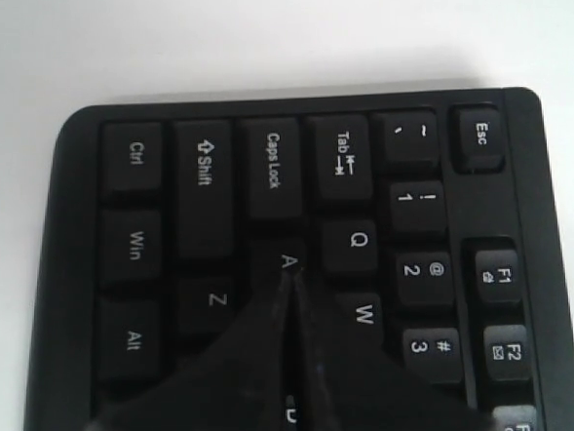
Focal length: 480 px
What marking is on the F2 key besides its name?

The F2 key has a small envelope symbol on it.

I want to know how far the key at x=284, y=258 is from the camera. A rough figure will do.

around 125 mm

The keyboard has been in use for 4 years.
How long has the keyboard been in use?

The keyboard has been in use for 4 years.

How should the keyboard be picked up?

Grip it gently by its outer edges, without pressing on the keys.

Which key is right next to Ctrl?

The Win key is right next to the Ctrl key.

